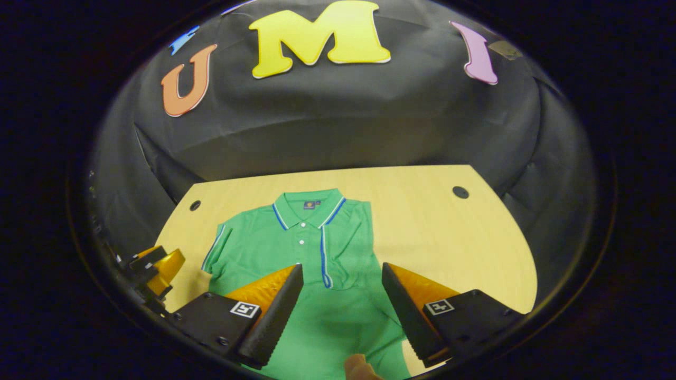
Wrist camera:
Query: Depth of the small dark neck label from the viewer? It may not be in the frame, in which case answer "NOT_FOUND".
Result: 16.1 in.
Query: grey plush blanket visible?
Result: Nope.
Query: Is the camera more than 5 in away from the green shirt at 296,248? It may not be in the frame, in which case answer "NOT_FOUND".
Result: Yep.
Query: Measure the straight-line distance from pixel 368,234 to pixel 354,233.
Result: 1.2 in.
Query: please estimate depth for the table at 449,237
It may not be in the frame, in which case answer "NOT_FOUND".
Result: 11.6 in.
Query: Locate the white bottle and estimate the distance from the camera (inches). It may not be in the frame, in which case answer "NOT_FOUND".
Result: NOT_FOUND
